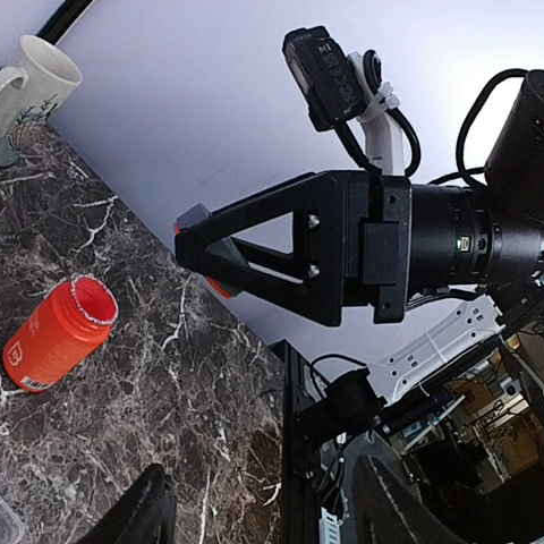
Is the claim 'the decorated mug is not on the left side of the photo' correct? no
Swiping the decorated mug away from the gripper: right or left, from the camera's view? left
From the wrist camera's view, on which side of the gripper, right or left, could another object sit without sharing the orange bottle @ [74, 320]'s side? right
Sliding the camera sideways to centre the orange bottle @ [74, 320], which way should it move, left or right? left
